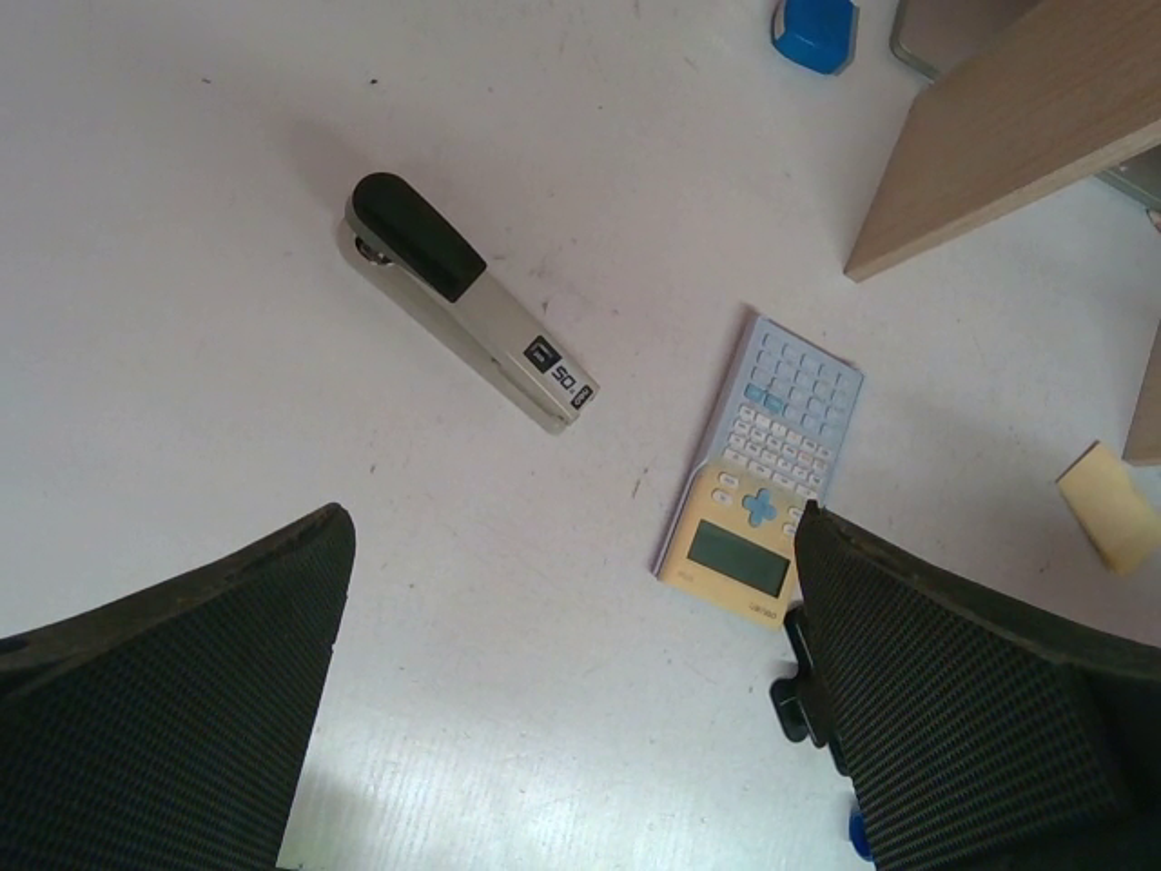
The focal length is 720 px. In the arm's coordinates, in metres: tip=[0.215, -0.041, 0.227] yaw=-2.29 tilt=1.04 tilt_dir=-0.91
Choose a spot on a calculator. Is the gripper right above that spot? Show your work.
Calculator: at (768, 454)
Going straight down, the gripper lands at: (444, 526)
Error right in the picture ≈ 0.175 m
Error up in the picture ≈ 0.040 m
Picture right, in the arm's axes = (cos(yaw), sin(yaw)) = (cos(-2.29), sin(-2.29)) = (-0.659, -0.752)
Picture up, in the arm's axes = (-sin(yaw), cos(yaw)) = (0.752, -0.659)
Move = error right × picture right + error up × picture up = 0.175 × (-0.659, -0.752) + 0.040 × (0.752, -0.659) = (-0.085, -0.158) m
Target = tip + move = (0.215, -0.041) + (-0.085, -0.158) = (0.130, -0.199) m
Distance to move = √((-0.085)² + (-0.158)²) = 0.179 m
Lined up (within 0.02 m)? 0.179 ≥ 0.02, so no
